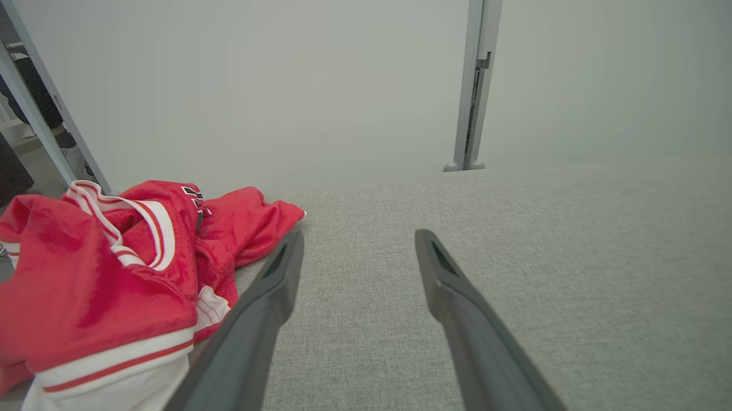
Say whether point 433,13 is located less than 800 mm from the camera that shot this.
yes
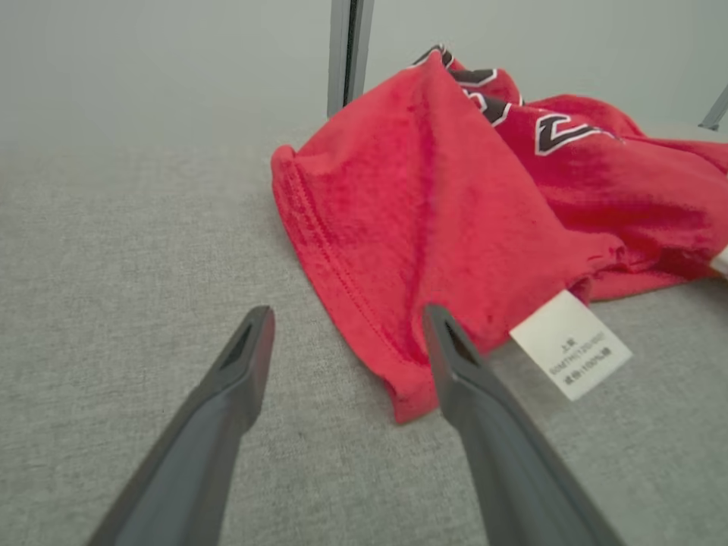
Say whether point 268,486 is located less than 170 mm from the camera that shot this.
yes
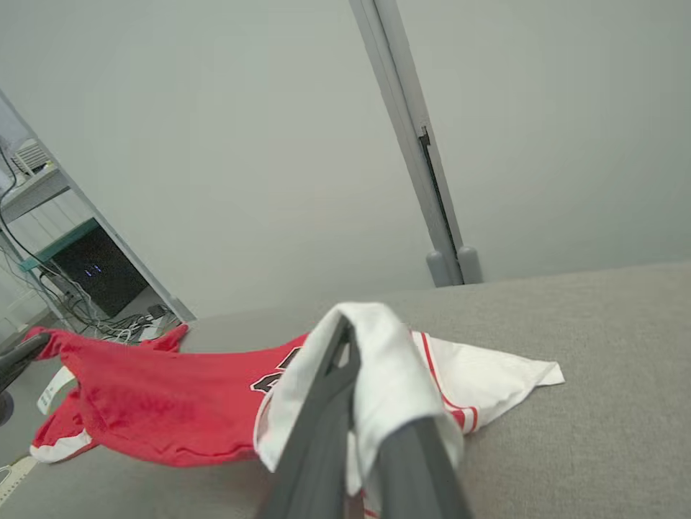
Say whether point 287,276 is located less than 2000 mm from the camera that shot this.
yes
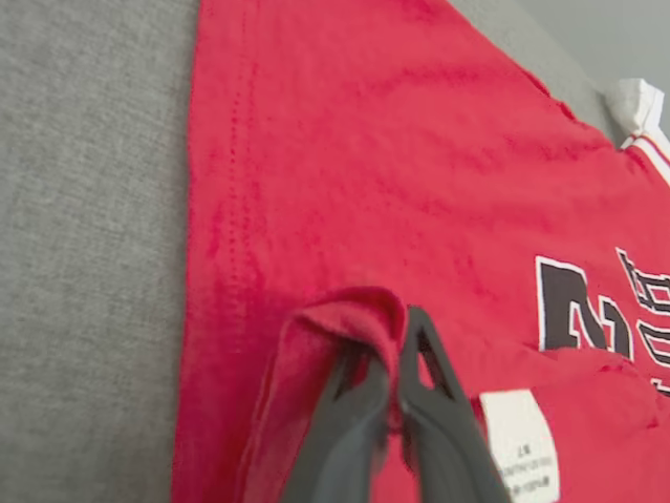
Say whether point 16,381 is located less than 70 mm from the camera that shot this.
no
